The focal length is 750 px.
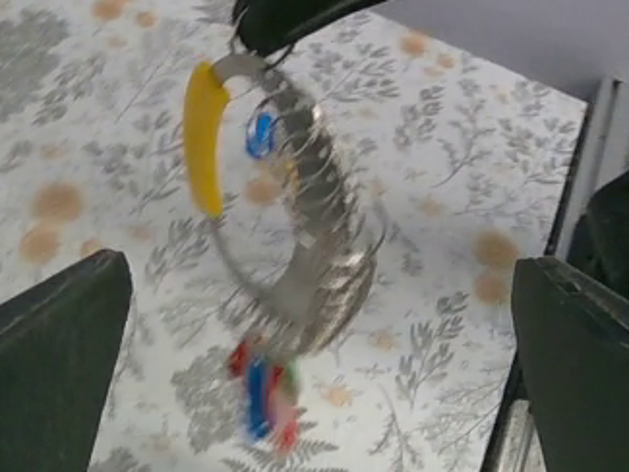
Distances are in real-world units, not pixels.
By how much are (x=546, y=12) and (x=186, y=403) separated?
544 millimetres

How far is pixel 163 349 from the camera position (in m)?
0.53

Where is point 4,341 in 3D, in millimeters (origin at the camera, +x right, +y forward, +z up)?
(-39, 97, -13)

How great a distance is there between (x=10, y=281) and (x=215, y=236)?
0.491 feet

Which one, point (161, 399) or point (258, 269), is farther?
point (258, 269)

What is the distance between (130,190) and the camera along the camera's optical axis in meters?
0.61

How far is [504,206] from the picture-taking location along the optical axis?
2.172 feet

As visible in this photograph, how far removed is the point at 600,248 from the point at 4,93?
49.9 cm

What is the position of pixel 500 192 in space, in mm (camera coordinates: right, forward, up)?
(167, 671, 39)

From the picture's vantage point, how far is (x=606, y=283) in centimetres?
52.3

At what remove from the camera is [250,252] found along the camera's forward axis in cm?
59.0

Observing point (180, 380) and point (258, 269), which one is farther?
point (258, 269)

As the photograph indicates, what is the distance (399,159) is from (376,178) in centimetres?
3.4

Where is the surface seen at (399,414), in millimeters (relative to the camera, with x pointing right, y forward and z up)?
(60, 532, -124)

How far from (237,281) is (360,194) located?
138 mm

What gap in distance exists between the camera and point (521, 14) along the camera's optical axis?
2.572 feet

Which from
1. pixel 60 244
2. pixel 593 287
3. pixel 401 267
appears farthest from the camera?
pixel 401 267

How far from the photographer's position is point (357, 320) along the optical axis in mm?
572

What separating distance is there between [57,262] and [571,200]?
0.44 metres

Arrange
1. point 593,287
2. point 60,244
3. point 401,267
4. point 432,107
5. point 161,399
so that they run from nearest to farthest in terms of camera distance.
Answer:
point 593,287
point 161,399
point 60,244
point 401,267
point 432,107

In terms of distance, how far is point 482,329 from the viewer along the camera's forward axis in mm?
584

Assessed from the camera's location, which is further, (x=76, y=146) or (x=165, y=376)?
(x=76, y=146)

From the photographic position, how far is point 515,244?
63.9cm
